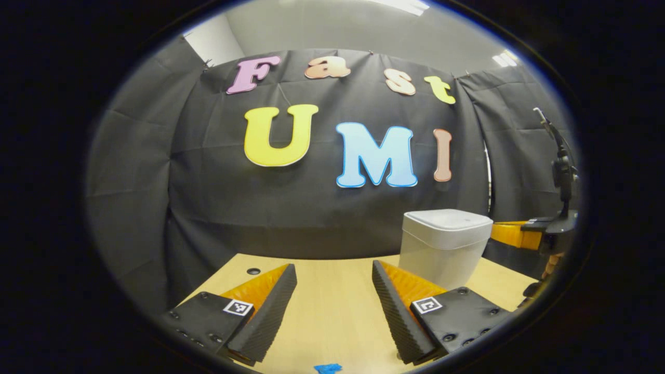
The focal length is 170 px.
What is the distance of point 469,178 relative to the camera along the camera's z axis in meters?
0.674

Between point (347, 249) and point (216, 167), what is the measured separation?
2.431 ft

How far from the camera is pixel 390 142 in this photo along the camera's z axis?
65.6 cm

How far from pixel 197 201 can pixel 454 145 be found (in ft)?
4.475

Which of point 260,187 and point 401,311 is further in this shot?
point 260,187

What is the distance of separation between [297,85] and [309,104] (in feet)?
0.458

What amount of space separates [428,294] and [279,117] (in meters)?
0.766

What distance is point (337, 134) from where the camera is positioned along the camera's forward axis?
65.9 cm

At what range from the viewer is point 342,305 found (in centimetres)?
39.5

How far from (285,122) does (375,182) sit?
1.559 feet

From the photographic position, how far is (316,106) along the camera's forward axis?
630 mm

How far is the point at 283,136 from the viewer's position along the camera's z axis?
0.638 meters

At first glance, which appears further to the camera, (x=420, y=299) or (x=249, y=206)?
(x=249, y=206)

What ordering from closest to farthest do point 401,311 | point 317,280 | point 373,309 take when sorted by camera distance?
point 401,311
point 373,309
point 317,280

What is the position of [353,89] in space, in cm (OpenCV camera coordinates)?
(10.1, -54.0, 62.9)

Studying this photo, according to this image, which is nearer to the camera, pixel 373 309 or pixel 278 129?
pixel 373 309

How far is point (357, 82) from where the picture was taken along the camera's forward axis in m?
0.626

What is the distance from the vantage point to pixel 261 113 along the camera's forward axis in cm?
62.0

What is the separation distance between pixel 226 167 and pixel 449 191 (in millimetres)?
1058

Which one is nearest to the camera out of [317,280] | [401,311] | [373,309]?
[401,311]

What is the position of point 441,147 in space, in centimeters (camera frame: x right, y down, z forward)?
(52.8, -24.3, 64.5)

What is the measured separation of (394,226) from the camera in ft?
2.314

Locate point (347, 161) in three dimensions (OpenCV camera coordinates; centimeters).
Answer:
(6.5, -14.1, 66.0)
